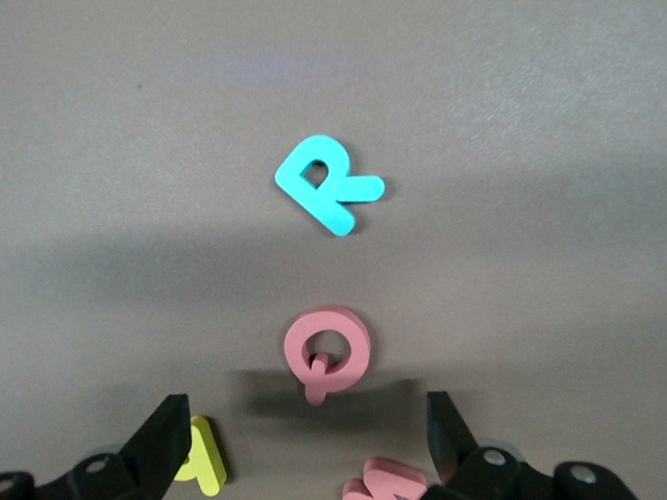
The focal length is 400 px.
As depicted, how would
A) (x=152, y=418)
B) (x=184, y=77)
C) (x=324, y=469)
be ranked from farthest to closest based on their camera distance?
(x=324, y=469), (x=184, y=77), (x=152, y=418)

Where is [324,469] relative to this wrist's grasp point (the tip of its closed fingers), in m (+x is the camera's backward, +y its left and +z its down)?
(-0.006, -0.006, 0.032)

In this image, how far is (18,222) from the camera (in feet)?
0.539

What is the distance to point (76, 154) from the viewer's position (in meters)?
0.157

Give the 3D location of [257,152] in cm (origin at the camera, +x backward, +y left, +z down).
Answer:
(-15.0, 2.9, -3.7)

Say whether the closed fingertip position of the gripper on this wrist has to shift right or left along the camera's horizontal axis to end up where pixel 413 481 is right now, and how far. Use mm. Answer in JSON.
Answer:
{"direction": "right", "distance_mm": 42}

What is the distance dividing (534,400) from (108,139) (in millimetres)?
193

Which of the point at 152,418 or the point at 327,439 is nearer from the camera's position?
the point at 152,418

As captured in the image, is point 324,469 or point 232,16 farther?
point 324,469

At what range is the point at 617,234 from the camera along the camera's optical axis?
5.59 inches

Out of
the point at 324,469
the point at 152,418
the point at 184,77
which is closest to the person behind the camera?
the point at 152,418

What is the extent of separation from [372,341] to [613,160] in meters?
0.107

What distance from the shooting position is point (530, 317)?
5.91 inches

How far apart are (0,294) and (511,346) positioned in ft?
0.693

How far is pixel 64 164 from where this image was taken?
158 mm

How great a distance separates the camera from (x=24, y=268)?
167mm

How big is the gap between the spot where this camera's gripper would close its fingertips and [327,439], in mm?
20

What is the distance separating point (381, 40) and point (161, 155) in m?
0.092

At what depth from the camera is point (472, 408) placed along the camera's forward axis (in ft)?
0.520

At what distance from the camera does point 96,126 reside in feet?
0.507

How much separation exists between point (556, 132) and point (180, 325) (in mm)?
159

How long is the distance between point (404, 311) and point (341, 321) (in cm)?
2.5

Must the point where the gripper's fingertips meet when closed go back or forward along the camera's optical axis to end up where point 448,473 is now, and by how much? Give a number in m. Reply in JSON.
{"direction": "back", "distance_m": 0.045}

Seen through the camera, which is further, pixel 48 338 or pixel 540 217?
pixel 48 338

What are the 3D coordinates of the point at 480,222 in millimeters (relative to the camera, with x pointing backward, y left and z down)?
(-146, -53, -11)

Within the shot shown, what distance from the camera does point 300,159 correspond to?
0.465 feet

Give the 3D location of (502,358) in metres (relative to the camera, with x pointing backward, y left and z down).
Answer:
(-0.154, -0.064, 0.041)
